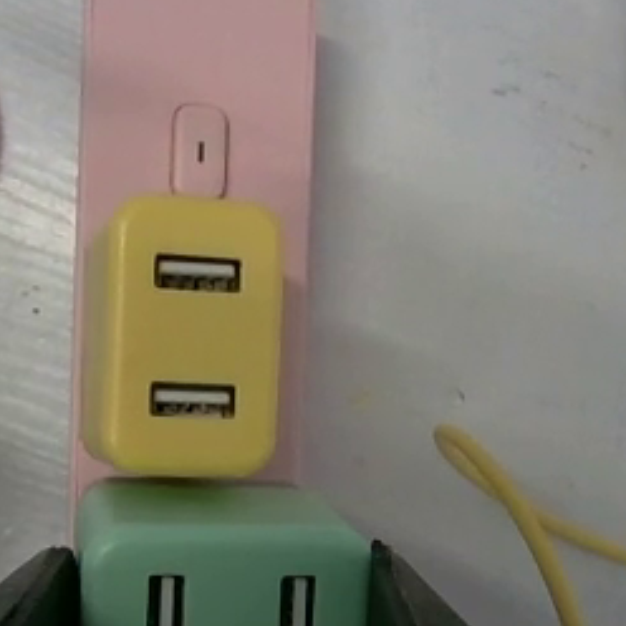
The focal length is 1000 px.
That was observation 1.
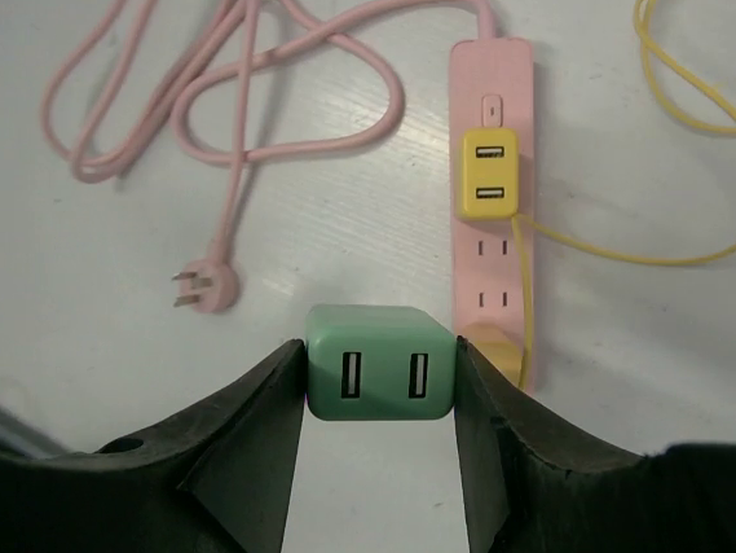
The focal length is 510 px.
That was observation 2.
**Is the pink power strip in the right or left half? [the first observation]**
Left

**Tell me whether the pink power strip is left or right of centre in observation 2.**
Right

